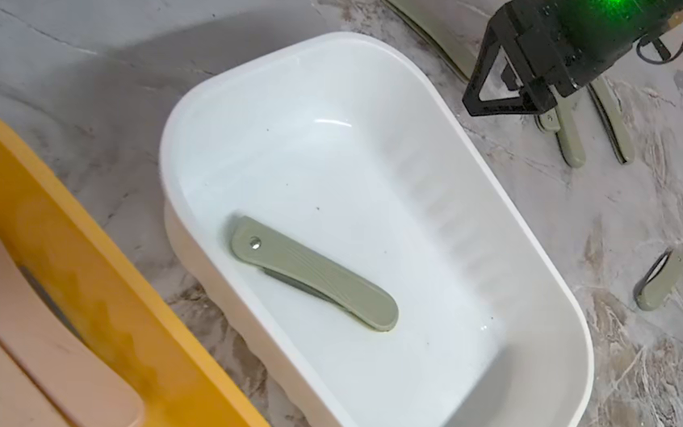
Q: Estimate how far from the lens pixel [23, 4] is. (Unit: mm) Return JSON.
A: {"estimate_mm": 317}
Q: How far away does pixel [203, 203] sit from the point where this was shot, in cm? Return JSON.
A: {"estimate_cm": 31.1}
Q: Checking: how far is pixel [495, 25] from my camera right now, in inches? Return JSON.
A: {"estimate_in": 13.3}
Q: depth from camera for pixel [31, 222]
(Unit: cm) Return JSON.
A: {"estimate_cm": 25.1}
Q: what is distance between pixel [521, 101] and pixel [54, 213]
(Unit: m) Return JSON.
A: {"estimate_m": 0.265}
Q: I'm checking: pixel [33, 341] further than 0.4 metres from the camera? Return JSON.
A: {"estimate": false}
